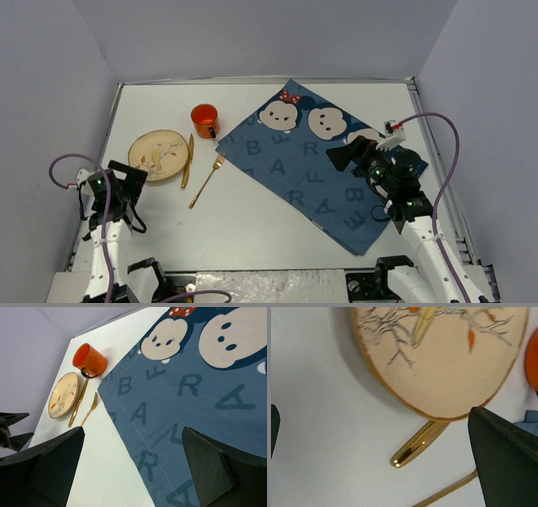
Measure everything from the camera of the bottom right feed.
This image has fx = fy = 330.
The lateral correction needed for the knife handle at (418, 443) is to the right.
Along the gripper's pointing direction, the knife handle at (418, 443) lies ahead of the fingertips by 54 mm.
